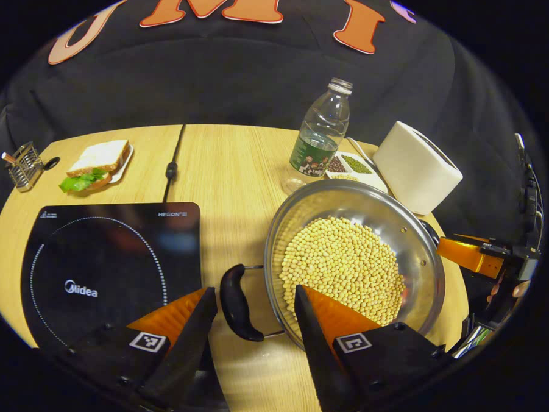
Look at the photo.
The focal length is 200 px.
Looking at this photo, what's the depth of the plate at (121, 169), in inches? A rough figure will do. Approximately 11 in.
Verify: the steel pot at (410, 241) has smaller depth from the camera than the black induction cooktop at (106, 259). No.
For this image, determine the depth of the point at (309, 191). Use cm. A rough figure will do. Approximately 24 cm.
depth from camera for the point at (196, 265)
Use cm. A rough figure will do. Approximately 18 cm.
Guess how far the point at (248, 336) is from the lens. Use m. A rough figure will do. Approximately 0.14 m.
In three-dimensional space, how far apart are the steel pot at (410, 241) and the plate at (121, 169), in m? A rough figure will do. Approximately 0.53 m.
